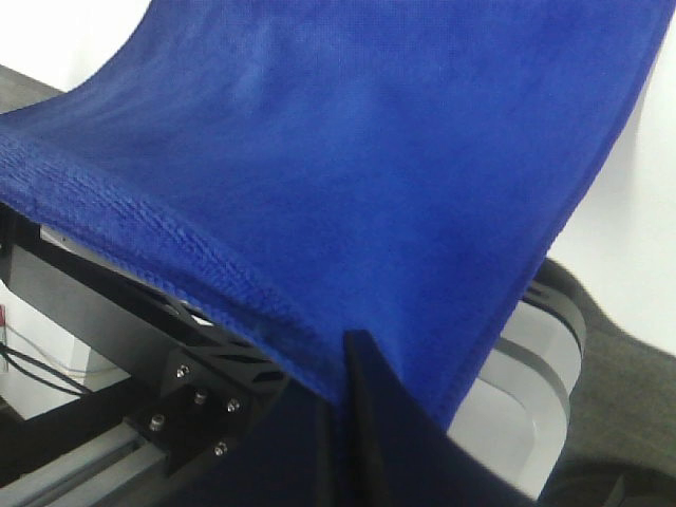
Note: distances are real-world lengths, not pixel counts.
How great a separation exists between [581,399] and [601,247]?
0.738 m

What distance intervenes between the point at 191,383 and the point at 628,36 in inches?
14.04

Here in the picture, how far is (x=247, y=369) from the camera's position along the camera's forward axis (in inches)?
16.06

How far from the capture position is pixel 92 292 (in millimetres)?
507

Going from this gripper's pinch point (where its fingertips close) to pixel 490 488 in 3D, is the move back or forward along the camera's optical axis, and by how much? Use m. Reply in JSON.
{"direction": "back", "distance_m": 0.057}

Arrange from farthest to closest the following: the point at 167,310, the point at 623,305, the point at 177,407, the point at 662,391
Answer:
the point at 662,391 > the point at 167,310 > the point at 177,407 > the point at 623,305

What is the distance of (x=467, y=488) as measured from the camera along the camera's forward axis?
63mm

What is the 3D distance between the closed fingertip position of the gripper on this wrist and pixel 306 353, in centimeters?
2.1

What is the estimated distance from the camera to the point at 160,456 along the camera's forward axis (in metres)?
0.335

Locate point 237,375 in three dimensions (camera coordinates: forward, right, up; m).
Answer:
(0.397, -0.076, -0.105)

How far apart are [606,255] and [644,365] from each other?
2.318 feet

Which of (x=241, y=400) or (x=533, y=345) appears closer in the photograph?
(x=241, y=400)

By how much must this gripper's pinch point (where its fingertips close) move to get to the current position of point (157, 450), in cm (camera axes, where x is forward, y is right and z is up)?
(21.8, -11.5, -10.5)

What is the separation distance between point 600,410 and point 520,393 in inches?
19.74

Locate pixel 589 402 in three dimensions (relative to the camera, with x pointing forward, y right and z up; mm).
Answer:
(911, 430, -286)

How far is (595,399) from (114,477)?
0.834 metres

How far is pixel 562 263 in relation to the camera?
0.300m

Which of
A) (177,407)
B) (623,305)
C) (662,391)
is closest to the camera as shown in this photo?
(623,305)

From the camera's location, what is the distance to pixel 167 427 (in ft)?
1.168

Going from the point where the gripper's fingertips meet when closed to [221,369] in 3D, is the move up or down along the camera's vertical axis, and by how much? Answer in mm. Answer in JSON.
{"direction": "down", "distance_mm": 69}

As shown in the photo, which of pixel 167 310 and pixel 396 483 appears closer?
pixel 396 483

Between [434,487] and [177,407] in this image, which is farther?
[177,407]

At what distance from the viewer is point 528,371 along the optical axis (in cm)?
50.7

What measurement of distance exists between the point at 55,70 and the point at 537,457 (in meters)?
0.573

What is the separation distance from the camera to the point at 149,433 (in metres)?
0.345

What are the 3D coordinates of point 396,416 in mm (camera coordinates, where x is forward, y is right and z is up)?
(82, 9, -28)

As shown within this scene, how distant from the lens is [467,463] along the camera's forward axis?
0.229 feet
